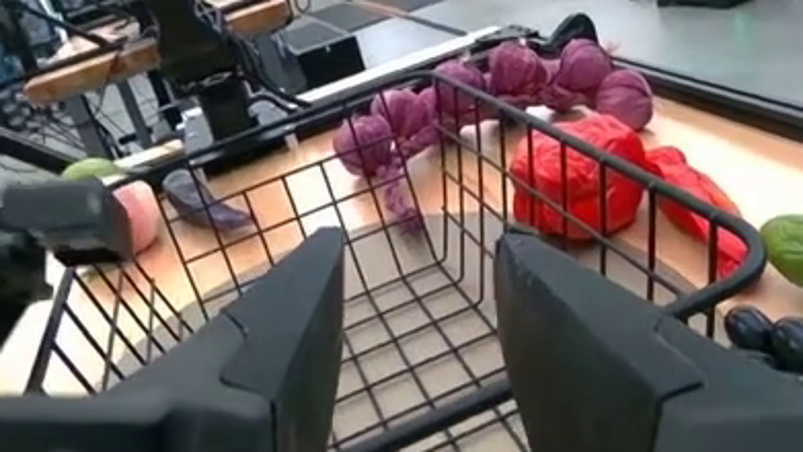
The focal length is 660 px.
**If the hand keeps moving straight where it points, how far until the fingertips are level with the basket at (387,329)? A rough figure will do.**
24 cm

